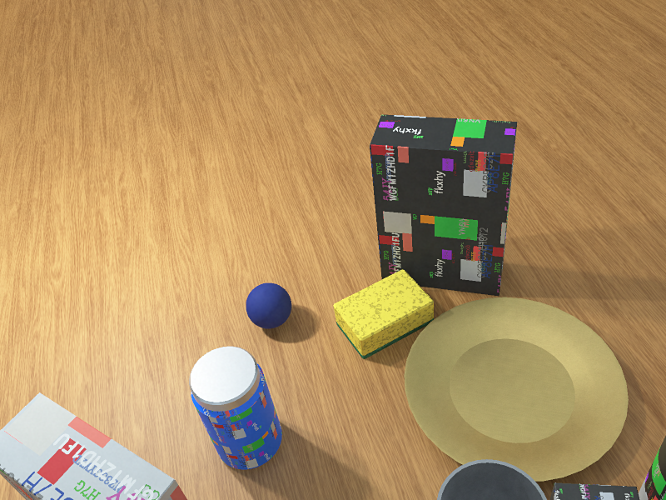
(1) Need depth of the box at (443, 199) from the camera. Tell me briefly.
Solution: Approximately 728 mm.
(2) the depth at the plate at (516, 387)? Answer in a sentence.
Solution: The depth is 717 mm.
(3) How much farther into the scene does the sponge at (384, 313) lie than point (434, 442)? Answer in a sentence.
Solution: That's about 103 mm.
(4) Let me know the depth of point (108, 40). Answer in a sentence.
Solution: The depth is 1471 mm.
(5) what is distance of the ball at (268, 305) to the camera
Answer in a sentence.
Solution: Its depth is about 782 mm.
